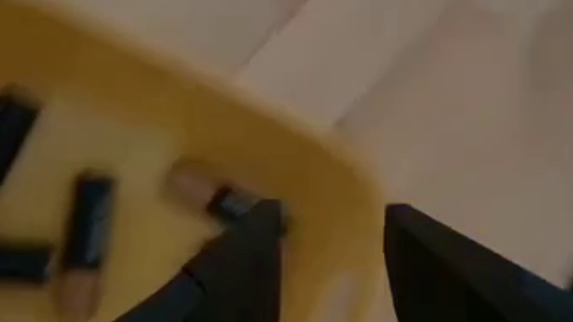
Q: How far off is the surface at (418, 198) from whoever took this picture in meters? Leave out the unit.
A: 0.254
Q: How far off is the surface at (354, 9) from whoever took this picture in meters? Leave out the unit.
A: 0.244
Q: How far off is the surface at (388, 96) from whoever took this picture in meters? Leave out the unit.
A: 0.249
Q: How far off is the surface at (385, 96) from whoever took this picture in meters? Leave out the unit.
A: 0.249
Q: How far off is the surface at (498, 169) from whoever took this picture in meters? Leave out the unit.
A: 0.272
Q: How far off is the surface at (172, 96) from whoever took this picture in meters? Leave out the unit.
A: 0.172
Q: What's the distance to the surface at (361, 161) from the camera position in meters? Leave out the unit.
A: 0.243
Q: What's the straight distance from the surface at (172, 96) over to the surface at (354, 9) in meters? Leave out the unit.
A: 0.110
